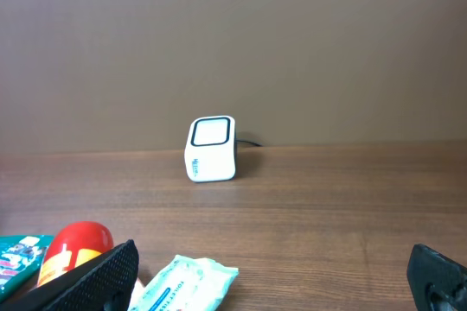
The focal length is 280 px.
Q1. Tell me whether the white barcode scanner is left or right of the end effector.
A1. Left

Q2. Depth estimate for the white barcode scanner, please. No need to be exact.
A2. 51 centimeters

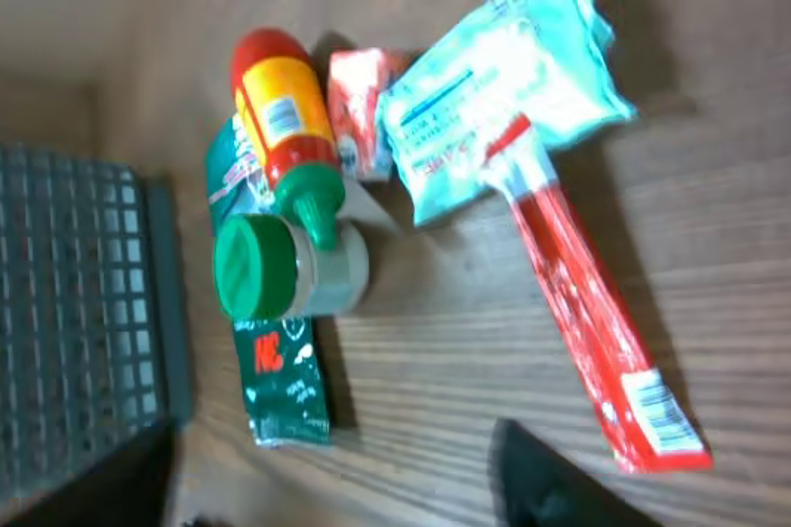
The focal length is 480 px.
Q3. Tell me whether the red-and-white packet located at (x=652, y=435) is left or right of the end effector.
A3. Right

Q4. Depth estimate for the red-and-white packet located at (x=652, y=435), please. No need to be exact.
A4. 18 centimeters

